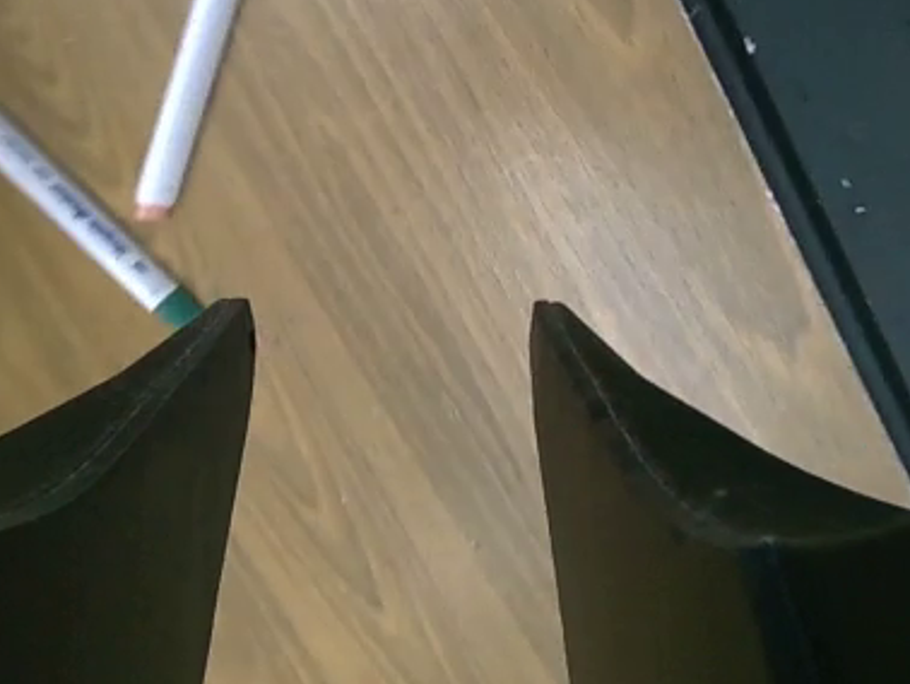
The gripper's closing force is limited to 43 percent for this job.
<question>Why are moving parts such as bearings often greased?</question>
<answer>Grease reduces friction and wear between the parts.</answer>
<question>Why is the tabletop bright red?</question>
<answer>It isn't red; it's brown with wood grain</answer>
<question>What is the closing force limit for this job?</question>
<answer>43 percent</answer>
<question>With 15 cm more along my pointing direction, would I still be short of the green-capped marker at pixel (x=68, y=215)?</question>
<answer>no</answer>
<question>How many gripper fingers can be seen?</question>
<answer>Two gripper fingers can be seen.</answer>
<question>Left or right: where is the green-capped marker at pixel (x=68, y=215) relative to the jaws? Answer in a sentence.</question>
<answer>Relative to the gripper, the green-capped marker at pixel (x=68, y=215) is on the left.</answer>
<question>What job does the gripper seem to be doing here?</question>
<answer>Picking up markers</answer>
